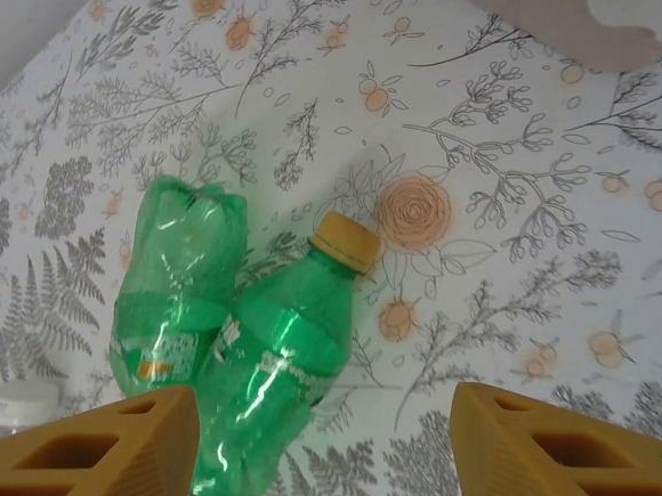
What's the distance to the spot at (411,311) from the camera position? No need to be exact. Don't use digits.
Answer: two hundred thirty millimetres
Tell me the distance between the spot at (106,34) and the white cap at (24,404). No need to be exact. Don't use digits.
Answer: two hundred sixty-five millimetres
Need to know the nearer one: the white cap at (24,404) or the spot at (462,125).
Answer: the spot at (462,125)
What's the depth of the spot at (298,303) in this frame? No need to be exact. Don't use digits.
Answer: two hundred millimetres
